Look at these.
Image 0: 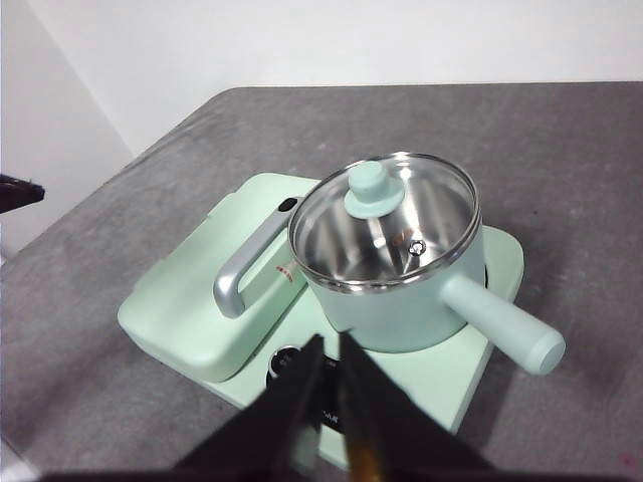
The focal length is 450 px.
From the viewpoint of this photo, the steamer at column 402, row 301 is 32.7 centimetres away.
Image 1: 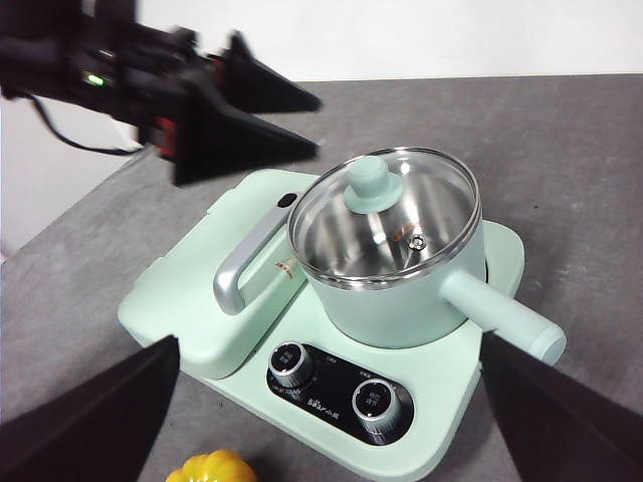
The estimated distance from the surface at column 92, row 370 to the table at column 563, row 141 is 63.8 centimetres.
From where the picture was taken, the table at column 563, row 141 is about 57.2 centimetres away.
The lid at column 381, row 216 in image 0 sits 35.3 centimetres from the camera.
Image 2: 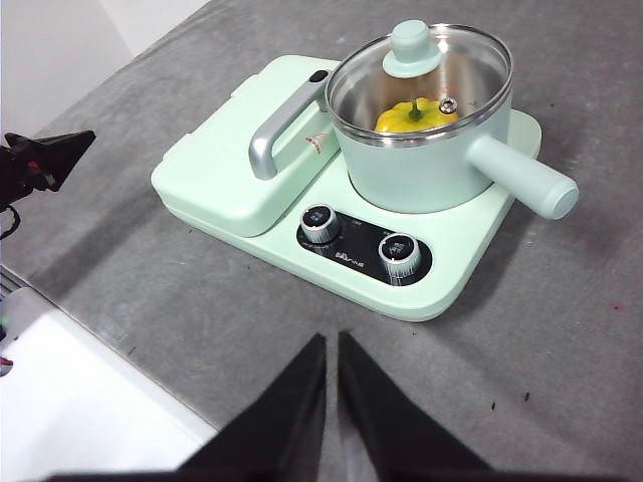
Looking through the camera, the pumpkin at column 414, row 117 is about 39.8 centimetres away.
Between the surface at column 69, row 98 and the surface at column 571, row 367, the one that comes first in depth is the surface at column 571, row 367.
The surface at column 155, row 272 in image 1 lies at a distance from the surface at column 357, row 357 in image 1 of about 24.6 centimetres.
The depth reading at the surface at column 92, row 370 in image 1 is 53.9 centimetres.
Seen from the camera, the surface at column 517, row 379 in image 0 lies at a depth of 38.5 centimetres.
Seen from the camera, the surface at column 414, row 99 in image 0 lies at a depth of 77.6 centimetres.
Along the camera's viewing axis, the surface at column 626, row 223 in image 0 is 46.4 centimetres out.
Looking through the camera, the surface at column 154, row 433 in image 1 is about 10.9 centimetres away.
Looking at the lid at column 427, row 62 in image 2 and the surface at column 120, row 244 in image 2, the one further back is the surface at column 120, row 244 in image 2.
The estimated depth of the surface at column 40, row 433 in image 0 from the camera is 49.6 centimetres.
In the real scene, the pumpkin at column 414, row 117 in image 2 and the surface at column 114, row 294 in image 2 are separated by 38.0 centimetres, point to point.
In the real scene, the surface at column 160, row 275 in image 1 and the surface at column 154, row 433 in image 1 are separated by 39.7 centimetres, point to point.
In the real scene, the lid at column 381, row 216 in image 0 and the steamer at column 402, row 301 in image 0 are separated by 7.0 centimetres, point to point.
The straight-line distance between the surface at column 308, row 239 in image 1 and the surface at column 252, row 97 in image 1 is 12.0 centimetres.
